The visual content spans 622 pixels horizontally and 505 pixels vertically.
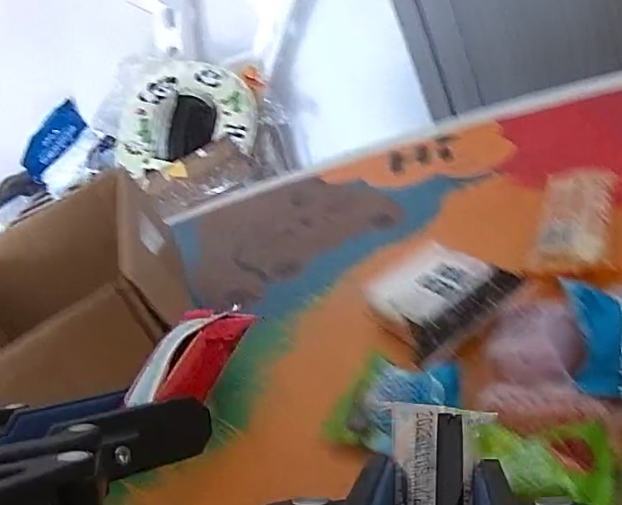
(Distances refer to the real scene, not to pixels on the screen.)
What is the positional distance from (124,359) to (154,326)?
2.2 centimetres

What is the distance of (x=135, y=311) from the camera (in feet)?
1.011

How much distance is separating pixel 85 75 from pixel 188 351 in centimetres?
200.9

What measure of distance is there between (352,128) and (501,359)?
180.1 centimetres

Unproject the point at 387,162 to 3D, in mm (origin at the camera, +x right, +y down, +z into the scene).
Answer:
(60, -72, 536)

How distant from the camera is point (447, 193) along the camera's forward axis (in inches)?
17.95

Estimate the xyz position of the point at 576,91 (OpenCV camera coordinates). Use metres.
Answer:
(0.215, -0.137, 0.515)

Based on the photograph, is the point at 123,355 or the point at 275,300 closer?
the point at 123,355

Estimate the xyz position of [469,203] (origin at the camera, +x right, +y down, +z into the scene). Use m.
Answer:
(0.103, -0.033, 0.432)

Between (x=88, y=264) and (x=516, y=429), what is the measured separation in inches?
13.05

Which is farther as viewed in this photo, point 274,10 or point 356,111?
point 356,111

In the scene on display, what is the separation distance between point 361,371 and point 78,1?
1908 millimetres

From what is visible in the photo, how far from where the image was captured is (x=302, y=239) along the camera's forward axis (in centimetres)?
48.2

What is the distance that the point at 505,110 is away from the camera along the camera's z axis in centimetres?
53.5

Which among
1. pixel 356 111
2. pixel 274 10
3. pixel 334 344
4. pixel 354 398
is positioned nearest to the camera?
pixel 354 398

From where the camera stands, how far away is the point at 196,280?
1.647 ft

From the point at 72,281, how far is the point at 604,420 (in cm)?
37.4

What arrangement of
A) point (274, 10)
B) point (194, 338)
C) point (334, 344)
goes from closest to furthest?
point (194, 338) < point (334, 344) < point (274, 10)

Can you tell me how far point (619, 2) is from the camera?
1.704m

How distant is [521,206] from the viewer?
40.4cm

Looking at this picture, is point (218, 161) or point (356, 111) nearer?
point (218, 161)

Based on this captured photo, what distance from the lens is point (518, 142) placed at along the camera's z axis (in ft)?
1.568

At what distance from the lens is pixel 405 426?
0.136 m
